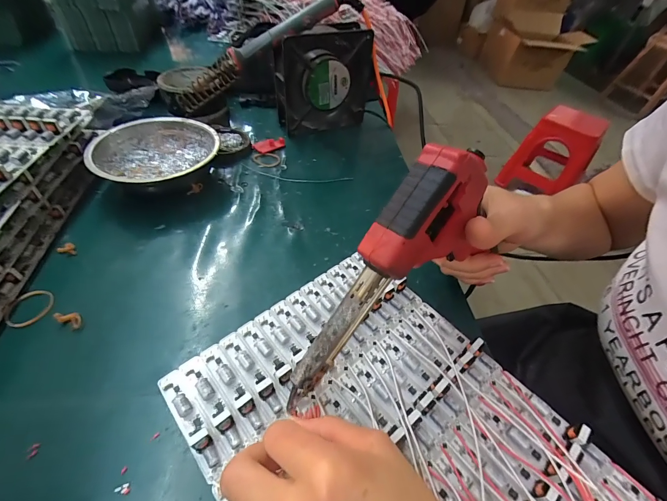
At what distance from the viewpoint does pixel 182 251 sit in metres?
0.29

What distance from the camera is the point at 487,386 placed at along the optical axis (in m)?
0.23

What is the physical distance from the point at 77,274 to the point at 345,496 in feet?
0.89

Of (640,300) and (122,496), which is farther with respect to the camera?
(640,300)

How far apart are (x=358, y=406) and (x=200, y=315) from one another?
0.453 feet

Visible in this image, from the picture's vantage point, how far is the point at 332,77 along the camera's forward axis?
40.6 cm

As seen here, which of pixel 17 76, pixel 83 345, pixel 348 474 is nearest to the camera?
pixel 348 474

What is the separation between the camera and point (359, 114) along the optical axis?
1.536ft

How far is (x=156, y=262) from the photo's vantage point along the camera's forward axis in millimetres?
280

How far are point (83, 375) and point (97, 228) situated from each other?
15.1 centimetres

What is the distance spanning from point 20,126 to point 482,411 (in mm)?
465

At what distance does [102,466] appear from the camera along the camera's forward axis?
184mm

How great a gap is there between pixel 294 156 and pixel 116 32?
522 millimetres

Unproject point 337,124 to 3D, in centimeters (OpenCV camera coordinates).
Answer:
(0.6, -18.3, 46.4)

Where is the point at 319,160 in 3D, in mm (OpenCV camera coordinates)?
(-18, -113, 403)

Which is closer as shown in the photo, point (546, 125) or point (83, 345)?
point (83, 345)

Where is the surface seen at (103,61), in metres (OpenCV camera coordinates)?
(-0.472, -0.388, 0.657)

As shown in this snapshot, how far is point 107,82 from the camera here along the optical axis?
48.9cm

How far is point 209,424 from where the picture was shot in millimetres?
202

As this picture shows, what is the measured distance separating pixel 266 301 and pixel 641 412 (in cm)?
29.2

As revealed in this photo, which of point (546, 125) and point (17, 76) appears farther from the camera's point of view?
point (546, 125)

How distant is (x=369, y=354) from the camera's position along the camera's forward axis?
0.781ft

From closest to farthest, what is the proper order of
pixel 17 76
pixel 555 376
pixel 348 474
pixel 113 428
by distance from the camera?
pixel 348 474
pixel 113 428
pixel 555 376
pixel 17 76
